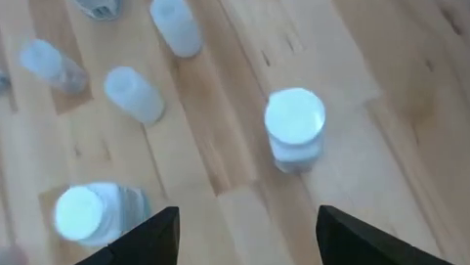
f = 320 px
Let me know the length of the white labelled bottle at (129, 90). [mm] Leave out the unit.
62
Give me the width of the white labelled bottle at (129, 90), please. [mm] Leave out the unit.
32
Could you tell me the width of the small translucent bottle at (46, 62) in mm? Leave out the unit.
31
